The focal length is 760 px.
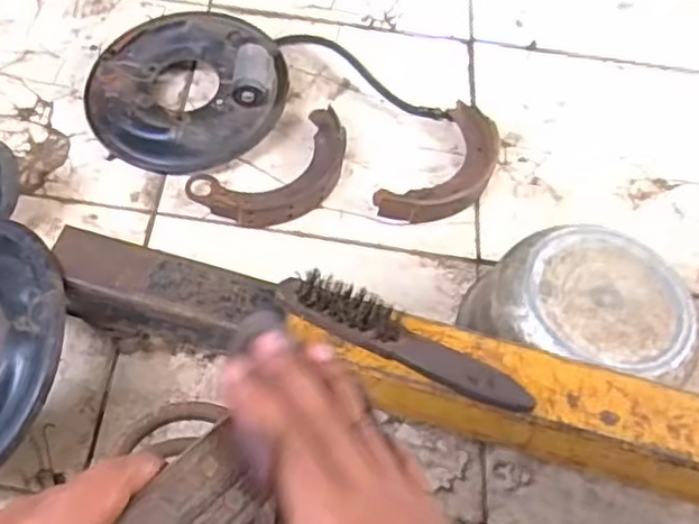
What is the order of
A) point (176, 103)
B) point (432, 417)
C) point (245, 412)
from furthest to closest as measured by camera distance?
point (176, 103) > point (432, 417) > point (245, 412)

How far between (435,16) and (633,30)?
307 mm

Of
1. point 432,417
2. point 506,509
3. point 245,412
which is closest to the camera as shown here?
point 245,412

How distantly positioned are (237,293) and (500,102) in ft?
1.950

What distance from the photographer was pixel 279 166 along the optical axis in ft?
3.286

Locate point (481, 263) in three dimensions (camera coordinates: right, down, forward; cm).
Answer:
(15.8, 0.1, 96.4)

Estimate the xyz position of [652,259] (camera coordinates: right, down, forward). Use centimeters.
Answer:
(30.7, -0.3, 83.6)

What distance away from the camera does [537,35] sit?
1213mm

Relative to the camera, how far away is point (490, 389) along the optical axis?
2.181 ft

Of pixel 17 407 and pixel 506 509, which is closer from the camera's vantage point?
pixel 17 407

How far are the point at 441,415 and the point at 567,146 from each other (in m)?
0.541

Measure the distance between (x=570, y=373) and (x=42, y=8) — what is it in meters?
0.892

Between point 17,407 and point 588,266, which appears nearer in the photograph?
point 17,407

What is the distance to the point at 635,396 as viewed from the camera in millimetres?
707

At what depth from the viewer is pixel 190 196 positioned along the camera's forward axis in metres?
0.922

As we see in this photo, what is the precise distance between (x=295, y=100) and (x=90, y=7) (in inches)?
14.01

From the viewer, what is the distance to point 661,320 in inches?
31.85

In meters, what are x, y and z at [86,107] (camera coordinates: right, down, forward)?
(-0.357, -0.211, 0.990)

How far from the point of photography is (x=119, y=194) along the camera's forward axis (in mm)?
929

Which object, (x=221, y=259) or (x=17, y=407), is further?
(x=221, y=259)

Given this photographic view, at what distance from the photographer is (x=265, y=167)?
99.7 centimetres

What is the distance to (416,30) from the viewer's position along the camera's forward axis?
117.9cm

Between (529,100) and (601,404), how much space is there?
0.574 metres
